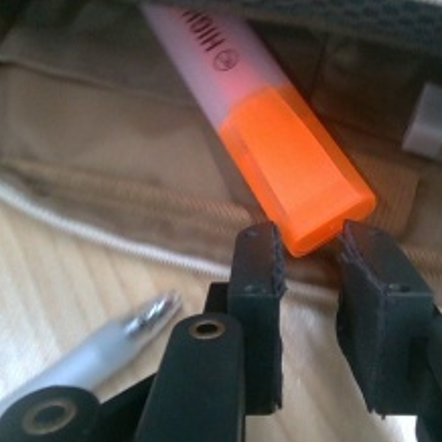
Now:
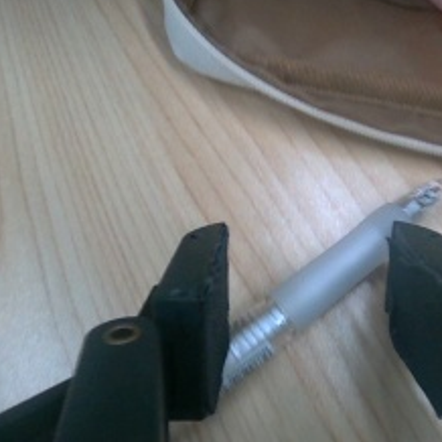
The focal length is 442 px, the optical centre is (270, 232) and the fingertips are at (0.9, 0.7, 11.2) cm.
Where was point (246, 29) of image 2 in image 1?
[19, 127]
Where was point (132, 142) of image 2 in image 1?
out of view
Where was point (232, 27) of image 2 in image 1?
[3, 125]
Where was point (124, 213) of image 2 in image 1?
out of view
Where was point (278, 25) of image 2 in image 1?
[51, 123]
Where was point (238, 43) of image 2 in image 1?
[6, 143]
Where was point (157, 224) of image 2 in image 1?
out of view
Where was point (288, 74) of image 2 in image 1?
[46, 178]
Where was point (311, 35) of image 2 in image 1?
[80, 135]
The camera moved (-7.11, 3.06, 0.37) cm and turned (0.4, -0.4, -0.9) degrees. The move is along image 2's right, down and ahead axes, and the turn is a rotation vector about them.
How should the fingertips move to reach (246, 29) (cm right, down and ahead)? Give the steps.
Same point in image 1: (19, 127)
Lens distortion: small
With the camera's turn undone = (19, 127) rotated by (-0.4, 0.4, 0.9) degrees = (25, 127)
Shift in x = 25 − 246 = -221 px
Pixels from centre = 25 − 270 = -245 px
Depth = (focal length × move right − pixels from centre × move ahead) / shift = (442 × (-7.11) − (-245) × 0.37) / (-221) = (-3142.62 − (-90.65)) / (-221) = -3051.97 / (-221) = 13.8 cm
Right of the camera = (x − centre x) × depth / focal length = (246 − 270) × 13.8 / 442 = -0.7 cm
Down from the camera = (y − centre y) × depth / focal length = (29 − 232) × 13.8 / 442 = -6.3 cm
From the fingertips = (right, down, depth) − fingertips = (-0.7, -6.3, 13.8) − (0.9, 0.7, 11.2) = (-1.6, -7.0, 2.6) cm
Between the fingers? no
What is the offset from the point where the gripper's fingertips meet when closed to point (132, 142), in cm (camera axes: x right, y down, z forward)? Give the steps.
Same point in image 1: out of view, so can't triangulate
Depth ≈ 13.3 cm
Right of the camera = (x − centre x) × depth / focal length = (132 − 270) × 13.3 / 442 = -4.2 cm
Down from the camera = (y − centre y) × depth / focal length = (142 − 232) × 13.3 / 442 = -2.7 cm
From the fingertips = (right, down, depth) − fingertips = (-4.2, -2.7, 13.3) − (0.9, 0.7, 11.2) = (-5.1, -3.4, 2.1) cm
Between the fingers? no
